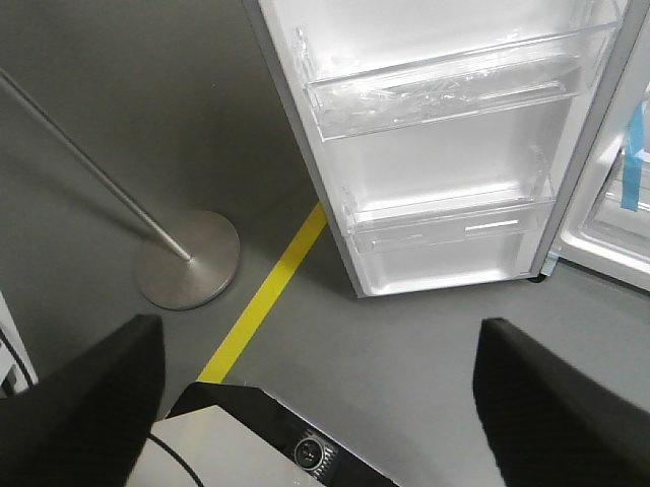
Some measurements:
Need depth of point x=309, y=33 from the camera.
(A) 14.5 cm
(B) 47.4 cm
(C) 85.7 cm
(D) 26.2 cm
B
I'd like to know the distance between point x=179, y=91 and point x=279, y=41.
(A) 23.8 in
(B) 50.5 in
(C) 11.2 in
B
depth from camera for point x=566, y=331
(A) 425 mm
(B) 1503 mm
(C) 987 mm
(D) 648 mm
C
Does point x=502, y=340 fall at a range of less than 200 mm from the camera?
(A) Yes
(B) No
A
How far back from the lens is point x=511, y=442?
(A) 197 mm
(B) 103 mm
B
